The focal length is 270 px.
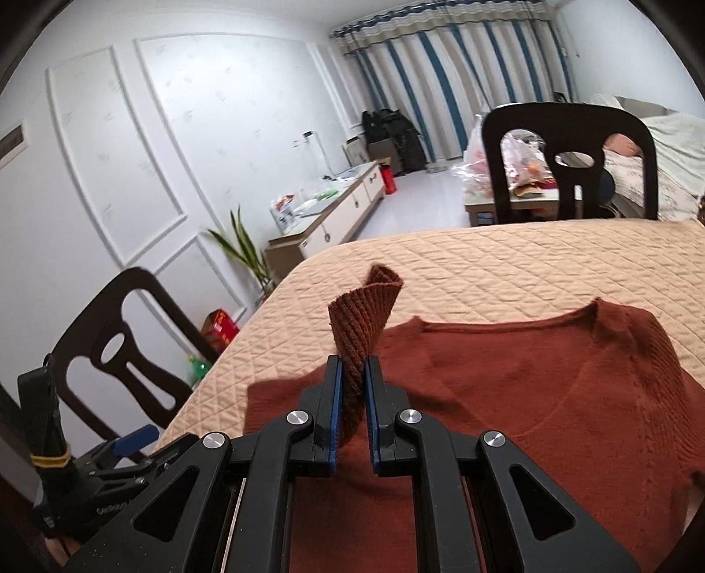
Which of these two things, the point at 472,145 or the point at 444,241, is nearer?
the point at 444,241

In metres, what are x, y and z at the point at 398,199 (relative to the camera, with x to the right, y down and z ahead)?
(0.498, -1.012, 2.691)

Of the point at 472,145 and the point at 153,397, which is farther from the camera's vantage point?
the point at 472,145

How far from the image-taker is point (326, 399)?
0.084m

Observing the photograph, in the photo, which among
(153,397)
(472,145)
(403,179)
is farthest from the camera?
(403,179)

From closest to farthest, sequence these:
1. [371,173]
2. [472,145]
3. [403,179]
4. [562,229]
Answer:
1. [562,229]
2. [472,145]
3. [371,173]
4. [403,179]

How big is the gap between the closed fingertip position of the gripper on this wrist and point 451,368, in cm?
11.1

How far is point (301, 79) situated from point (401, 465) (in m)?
3.052

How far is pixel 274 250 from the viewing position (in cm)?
165.3

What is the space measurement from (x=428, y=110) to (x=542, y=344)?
12.627ft

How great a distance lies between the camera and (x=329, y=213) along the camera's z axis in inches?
72.05

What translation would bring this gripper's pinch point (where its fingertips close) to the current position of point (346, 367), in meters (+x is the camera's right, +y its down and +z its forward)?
(-0.003, -0.007, -0.019)

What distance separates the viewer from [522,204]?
3.108ft

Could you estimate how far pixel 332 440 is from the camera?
68 millimetres

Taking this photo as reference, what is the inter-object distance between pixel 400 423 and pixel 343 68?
410.2cm

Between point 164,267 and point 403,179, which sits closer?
point 164,267

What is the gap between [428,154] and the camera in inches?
132.94

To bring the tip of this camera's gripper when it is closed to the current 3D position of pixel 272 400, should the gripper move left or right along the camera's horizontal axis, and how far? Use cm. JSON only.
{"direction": "left", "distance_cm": 7.8}

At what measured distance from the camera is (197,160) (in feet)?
4.104

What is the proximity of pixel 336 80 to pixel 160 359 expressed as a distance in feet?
11.422

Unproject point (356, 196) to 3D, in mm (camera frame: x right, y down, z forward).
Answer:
(53, -845, 2185)

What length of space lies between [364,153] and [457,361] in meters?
3.454

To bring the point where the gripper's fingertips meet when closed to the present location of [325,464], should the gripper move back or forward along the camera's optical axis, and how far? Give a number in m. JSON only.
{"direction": "back", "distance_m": 0.068}

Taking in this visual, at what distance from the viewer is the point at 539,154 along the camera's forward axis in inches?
45.60

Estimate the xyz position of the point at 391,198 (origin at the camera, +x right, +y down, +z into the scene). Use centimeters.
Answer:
(44.3, -105.9, 278.3)

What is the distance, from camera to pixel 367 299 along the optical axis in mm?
119

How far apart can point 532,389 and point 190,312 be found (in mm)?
1461
